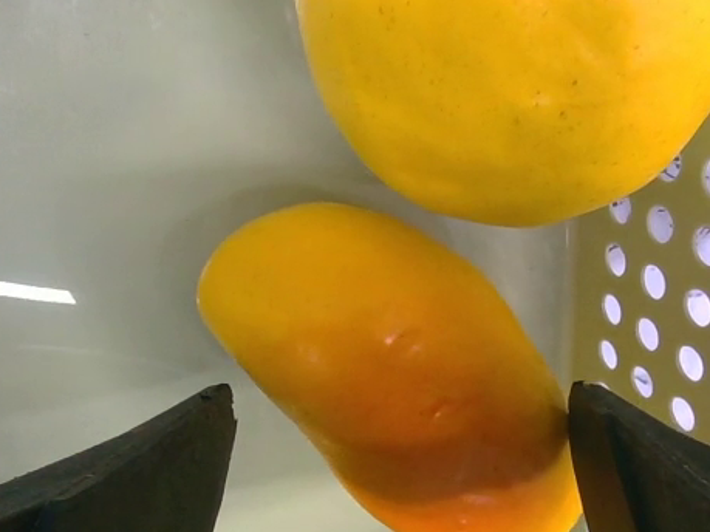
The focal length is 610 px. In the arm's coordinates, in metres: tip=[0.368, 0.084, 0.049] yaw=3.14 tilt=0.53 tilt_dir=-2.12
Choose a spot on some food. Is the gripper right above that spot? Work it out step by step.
Food: pixel (512, 84)
Spot straight below the gripper: (403, 399)
Gap right in the image ≈ 0.007 m
Gap up in the image ≈ 0.075 m
Image right, in the arm's axes = (cos(yaw), sin(yaw)) = (cos(3.14), sin(3.14)) = (-1.000, 0.002)
Image up, in the arm's axes = (-sin(yaw), cos(yaw)) = (-0.002, -1.000)
Move = gap right · image right + gap up · image up = 0.007 · (-1.000, 0.002) + 0.075 · (-0.002, -1.000) = (-0.007, -0.075) m
New position = tip + move = (0.368, 0.084) + (-0.007, -0.075) = (0.361, 0.009) m
Length of the move = √((-0.007)² + (-0.075)²) = 0.075 m
Lined up (within 0.02 m)? 0.075 ≥ 0.02, so no
